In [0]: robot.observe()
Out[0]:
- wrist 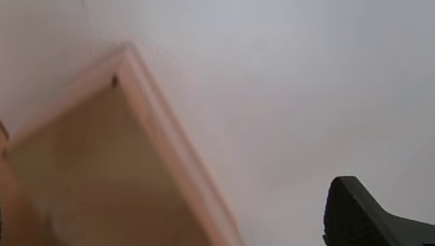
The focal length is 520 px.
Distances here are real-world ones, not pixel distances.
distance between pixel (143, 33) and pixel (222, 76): 0.046 m
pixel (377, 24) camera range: 0.279 m
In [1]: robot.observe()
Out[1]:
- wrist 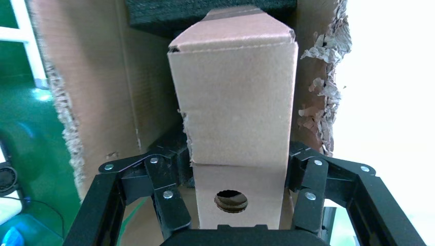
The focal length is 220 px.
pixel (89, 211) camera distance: 0.087 m
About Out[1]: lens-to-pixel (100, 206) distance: 0.089 m
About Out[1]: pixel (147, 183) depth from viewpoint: 0.121 m
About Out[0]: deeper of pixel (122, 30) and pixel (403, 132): pixel (403, 132)
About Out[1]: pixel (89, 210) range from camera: 0.087 m
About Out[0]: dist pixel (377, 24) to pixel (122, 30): 0.127 m
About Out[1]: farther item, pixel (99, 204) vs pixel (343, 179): pixel (343, 179)
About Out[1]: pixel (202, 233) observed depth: 0.072 m
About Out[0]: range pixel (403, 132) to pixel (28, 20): 0.204 m
